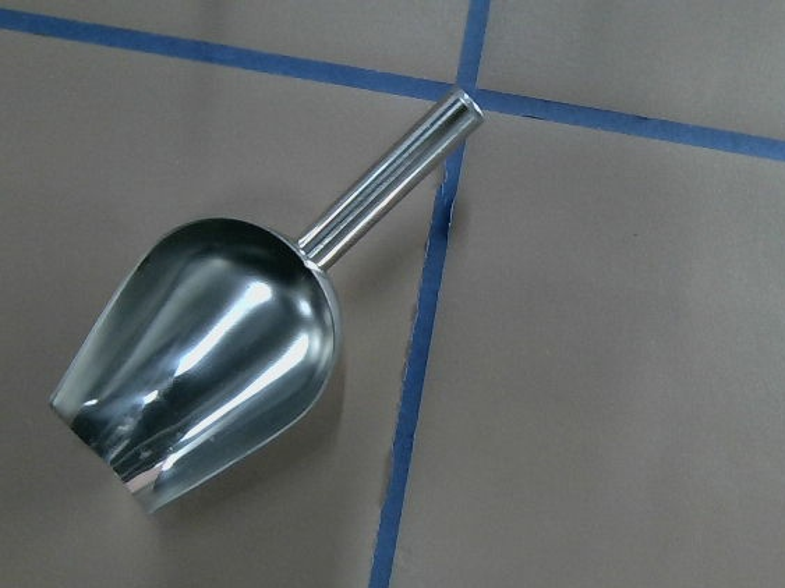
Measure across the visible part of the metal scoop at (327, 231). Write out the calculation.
Actual size ≈ 23.1 cm
Opposite edges: (102, 457), (466, 93)
Size in pixels = √((466 − 102)² + (457 − 93)²) = 515 px
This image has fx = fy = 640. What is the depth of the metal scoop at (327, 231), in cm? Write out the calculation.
Distance from the camera = focal length × actual size / size in pixels = 640 × 23.1 / 515 = 28.7 cm
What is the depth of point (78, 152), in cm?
31.8
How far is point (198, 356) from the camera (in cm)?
29.0
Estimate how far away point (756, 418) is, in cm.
32.1
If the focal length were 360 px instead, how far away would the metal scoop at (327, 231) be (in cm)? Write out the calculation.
Distance from the camera = focal length × actual size / size in pixels = 360 × 23.1 / 515 = 16.1 cm
